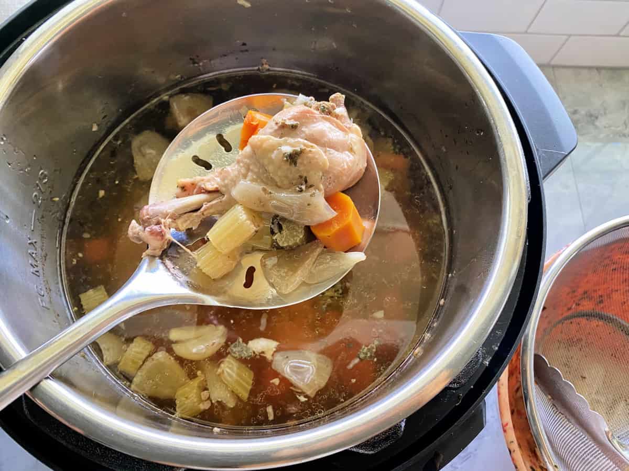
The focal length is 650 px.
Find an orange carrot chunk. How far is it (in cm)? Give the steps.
Pixel: (340, 225)
Endpoints: (336, 250), (345, 194)
Size in the image = √((345 − 336)² + (250 − 194)²) = 57 px
True size ≈ 2.9 cm
Distance from the camera = focal length × true size ÷ size in the image = 650 × 2.9 ÷ 57 = 33.1 cm
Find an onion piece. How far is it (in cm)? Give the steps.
Pixel: (284, 203)
Endpoints: (231, 190), (336, 213)
Size in the image = √((336 − 231)² + (213 − 190)²) = 107 px
True size ≈ 5.1 cm
Distance from the camera = focal length × true size ÷ size in the image = 650 × 5.1 ÷ 107 = 31.0 cm
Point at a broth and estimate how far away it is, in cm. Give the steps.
Pixel: (308, 324)
Endpoints: (69, 217), (434, 302)
Size in the image = √((434 − 69)² + (302 − 217)²) = 375 px
True size ≈ 20.7 cm
Distance from the camera = focal length × true size ÷ size in the image = 650 × 20.7 ÷ 375 = 35.9 cm
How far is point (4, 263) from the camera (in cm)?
30.9
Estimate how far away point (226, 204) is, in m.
0.319
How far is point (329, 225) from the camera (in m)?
0.322
